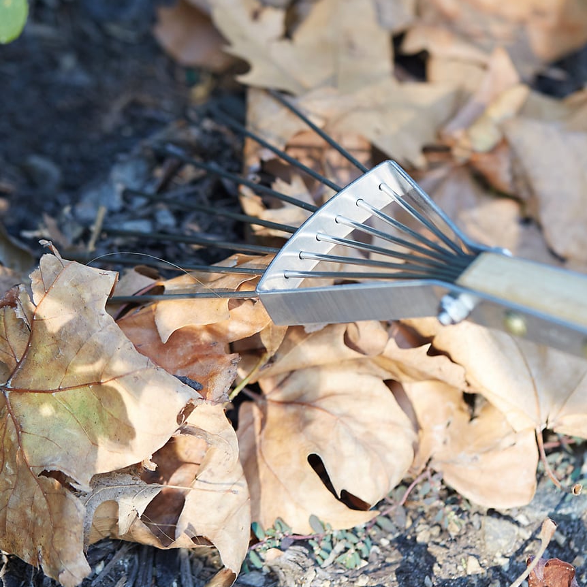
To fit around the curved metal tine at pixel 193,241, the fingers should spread three millimetres.
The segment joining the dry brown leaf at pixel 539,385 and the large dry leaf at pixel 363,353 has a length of eighty-six millimetres.
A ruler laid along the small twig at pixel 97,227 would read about twenty-six millimetres.
